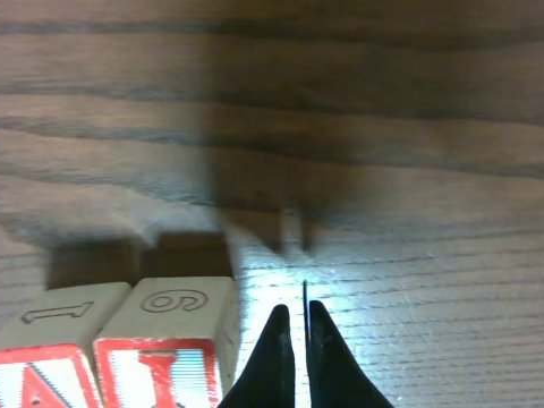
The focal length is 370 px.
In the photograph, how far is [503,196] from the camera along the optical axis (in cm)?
10.5

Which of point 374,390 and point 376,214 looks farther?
point 376,214

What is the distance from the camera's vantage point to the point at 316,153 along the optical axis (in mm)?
104

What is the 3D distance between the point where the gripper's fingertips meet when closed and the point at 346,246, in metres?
0.033

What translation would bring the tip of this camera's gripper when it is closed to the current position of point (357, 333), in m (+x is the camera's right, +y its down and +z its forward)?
(0.024, 0.008, 0.025)

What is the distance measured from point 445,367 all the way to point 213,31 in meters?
0.128

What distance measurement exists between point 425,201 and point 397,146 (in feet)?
0.061

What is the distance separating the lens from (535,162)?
101mm

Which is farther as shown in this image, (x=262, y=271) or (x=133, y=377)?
(x=262, y=271)

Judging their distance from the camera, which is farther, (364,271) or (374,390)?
(364,271)

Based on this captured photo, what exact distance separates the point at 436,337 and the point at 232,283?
7.0 cm

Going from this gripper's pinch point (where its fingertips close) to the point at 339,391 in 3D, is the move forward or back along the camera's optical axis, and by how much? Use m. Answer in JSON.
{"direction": "back", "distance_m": 0.037}

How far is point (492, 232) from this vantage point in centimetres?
10.8

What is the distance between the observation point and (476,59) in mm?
95

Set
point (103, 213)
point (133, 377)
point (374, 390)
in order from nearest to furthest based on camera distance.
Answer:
1. point (374, 390)
2. point (133, 377)
3. point (103, 213)

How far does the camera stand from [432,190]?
10.5 centimetres

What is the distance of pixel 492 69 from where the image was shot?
0.095m

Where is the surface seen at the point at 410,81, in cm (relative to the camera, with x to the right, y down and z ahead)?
(3.8, -3.3, 9.7)

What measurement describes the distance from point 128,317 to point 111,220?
1.25 inches

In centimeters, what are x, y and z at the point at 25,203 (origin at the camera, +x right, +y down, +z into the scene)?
(-7.4, 0.0, 11.3)

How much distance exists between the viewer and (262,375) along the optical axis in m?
0.063

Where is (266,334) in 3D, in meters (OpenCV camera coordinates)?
(-0.001, 0.028, 0.079)

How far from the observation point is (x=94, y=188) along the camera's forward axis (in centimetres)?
11.1

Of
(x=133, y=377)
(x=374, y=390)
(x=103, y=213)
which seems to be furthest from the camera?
(x=103, y=213)

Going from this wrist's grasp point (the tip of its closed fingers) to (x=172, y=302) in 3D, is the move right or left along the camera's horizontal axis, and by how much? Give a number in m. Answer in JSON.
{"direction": "left", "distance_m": 0.031}

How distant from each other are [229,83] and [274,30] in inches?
0.72
